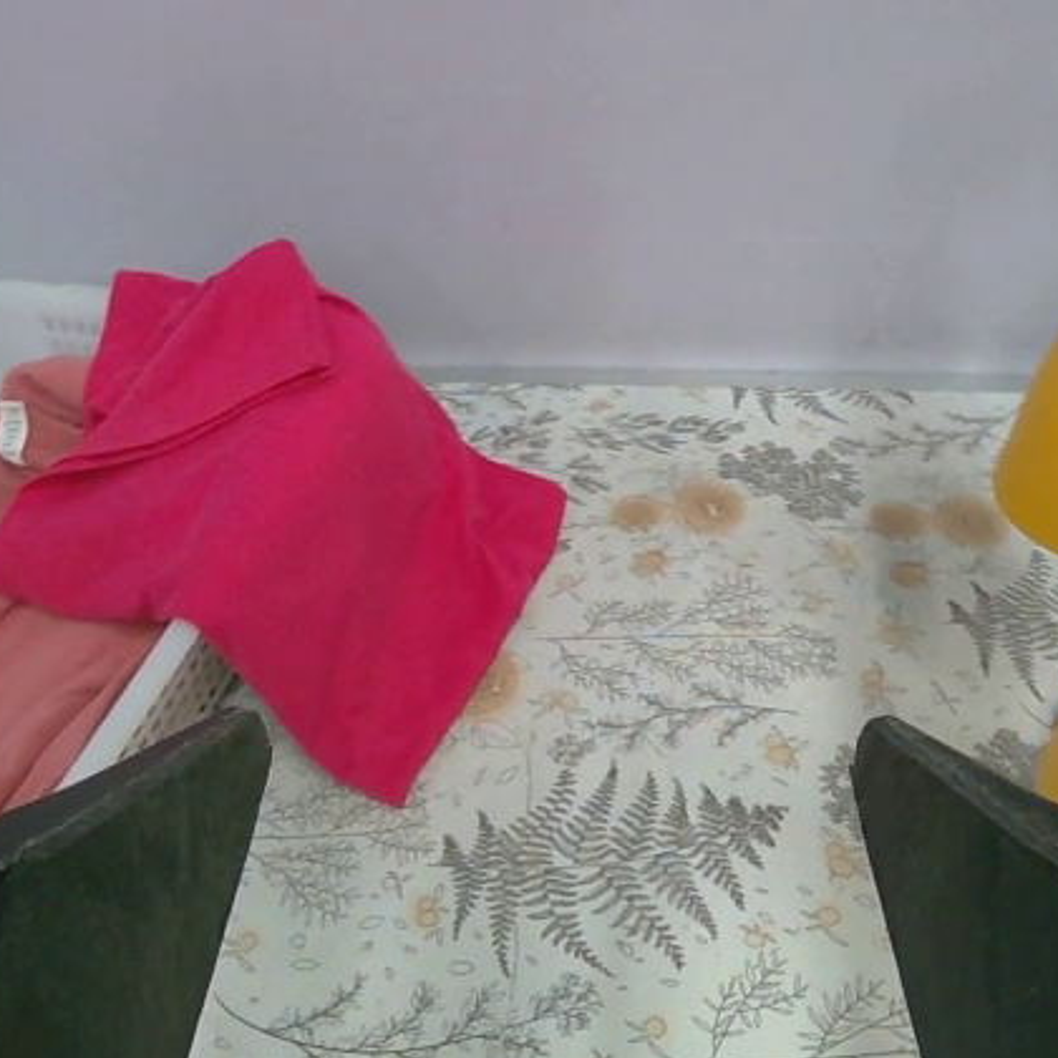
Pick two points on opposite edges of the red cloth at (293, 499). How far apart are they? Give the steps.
Actual span ≈ 25.3 cm
Edges: (88, 386), (513, 622)
Apparent span = √((513 - 88)² + (622 - 386)²) = 486 px
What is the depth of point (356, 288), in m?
0.632
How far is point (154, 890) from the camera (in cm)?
11.3
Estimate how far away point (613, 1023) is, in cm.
39.3
